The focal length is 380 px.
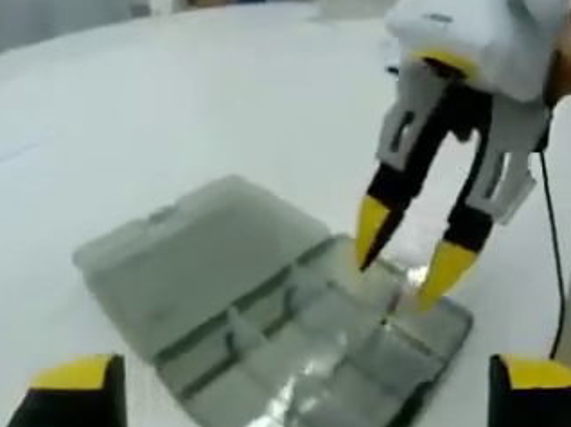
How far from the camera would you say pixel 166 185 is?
0.374 metres

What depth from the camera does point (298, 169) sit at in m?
0.418

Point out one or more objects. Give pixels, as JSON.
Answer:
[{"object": "clear plastic compartment box", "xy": [302, 390]}]

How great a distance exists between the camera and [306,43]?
0.840 metres

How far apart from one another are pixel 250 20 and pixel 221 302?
38.31 inches

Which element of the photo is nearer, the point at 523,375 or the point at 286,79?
the point at 523,375

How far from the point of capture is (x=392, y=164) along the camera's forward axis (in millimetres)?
213

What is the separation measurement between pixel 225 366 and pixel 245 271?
76 millimetres

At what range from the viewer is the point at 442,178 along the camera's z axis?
43.3cm

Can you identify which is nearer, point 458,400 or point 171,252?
point 458,400

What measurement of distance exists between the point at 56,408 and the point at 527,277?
377mm

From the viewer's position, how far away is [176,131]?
1.509 feet

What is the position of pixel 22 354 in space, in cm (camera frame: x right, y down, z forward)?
(-18.9, 10.3, 21.2)

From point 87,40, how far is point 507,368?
3.382 ft

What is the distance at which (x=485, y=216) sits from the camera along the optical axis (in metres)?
0.180

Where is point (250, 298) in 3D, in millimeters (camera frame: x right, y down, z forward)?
(-21, 52, 229)

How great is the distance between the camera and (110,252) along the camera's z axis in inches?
10.63

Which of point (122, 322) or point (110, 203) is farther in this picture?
point (110, 203)
